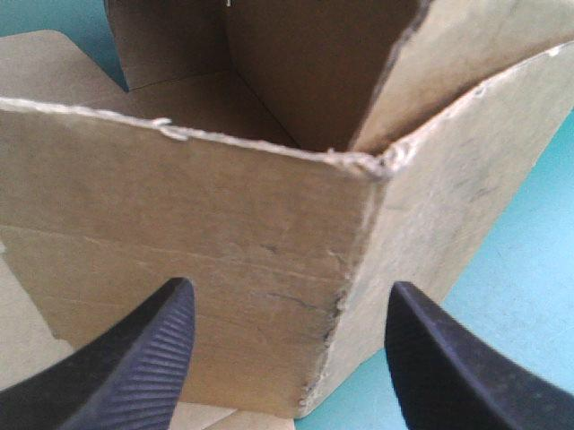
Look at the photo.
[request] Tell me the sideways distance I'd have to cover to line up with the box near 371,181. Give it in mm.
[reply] Close to 17 millimeters right.
